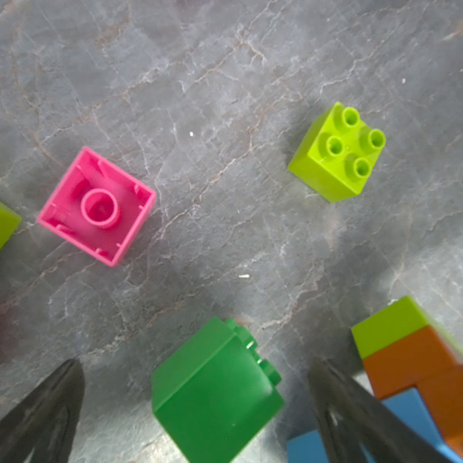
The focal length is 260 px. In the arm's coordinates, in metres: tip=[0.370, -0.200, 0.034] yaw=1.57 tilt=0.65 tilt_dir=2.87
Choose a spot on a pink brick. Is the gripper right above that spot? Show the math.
Pink brick: at (95, 211)
Where the gripper would land: (195, 379)
Error right in the image: about -0.040 m
Error up in the image: about 0.060 m
Image right, in the arm's axes = (cos(yaw), sin(yaw)) = (cos(1.57), sin(1.57)) = (0.001, 1.000)
Image up, in the arm's axes = (-sin(yaw), cos(yaw)) = (-1.000, 0.001)
Move = error right * image right + error up * image up = -0.040 * (0.001, 1.000) + 0.060 * (-1.000, 0.001) = (-0.060, -0.040) m
Target = tip + move = (0.370, -0.200) + (-0.060, -0.040) = (0.310, -0.240) m
Distance to move = sqrt((-0.060)^2 + (-0.040)^2) = 0.072 m
Lined up (within 0.02 m)? 0.072 >= 0.02, so no
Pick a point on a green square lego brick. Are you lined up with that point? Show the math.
Green square lego brick: at (337, 155)
Where the gripper would land: (195, 379)
Error right in the image: about 0.065 m
Error up in the image: about 0.085 m
Image right, in the arm's axes = (cos(yaw), sin(yaw)) = (cos(1.57), sin(1.57)) = (0.001, 1.000)
Image up, in the arm's axes = (-sin(yaw), cos(yaw)) = (-1.000, 0.001)
Move = error right * image right + error up * image up = 0.065 * (0.001, 1.000) + 0.085 * (-1.000, 0.001) = (-0.085, 0.065) m
Target = tip + move = (0.370, -0.200) + (-0.085, 0.065) = (0.285, -0.135) m
Distance to move = sqrt((-0.085)^2 + 0.065^2) = 0.107 m
Lined up (within 0.02 m)? 0.107 >= 0.02, so no
